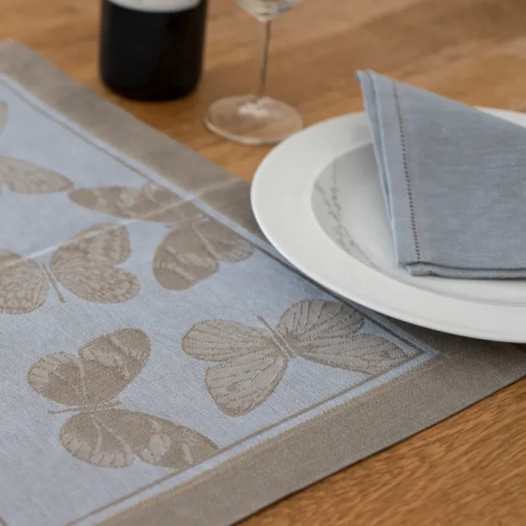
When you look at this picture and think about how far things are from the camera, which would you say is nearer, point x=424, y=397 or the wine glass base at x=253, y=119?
point x=424, y=397
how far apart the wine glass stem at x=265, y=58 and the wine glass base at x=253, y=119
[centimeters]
4.7 cm
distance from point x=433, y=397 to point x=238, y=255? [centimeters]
17.2 cm
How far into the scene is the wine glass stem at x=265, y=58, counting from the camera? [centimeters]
117.0 cm
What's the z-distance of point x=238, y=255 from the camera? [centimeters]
104.0 cm
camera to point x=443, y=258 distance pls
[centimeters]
99.2 cm
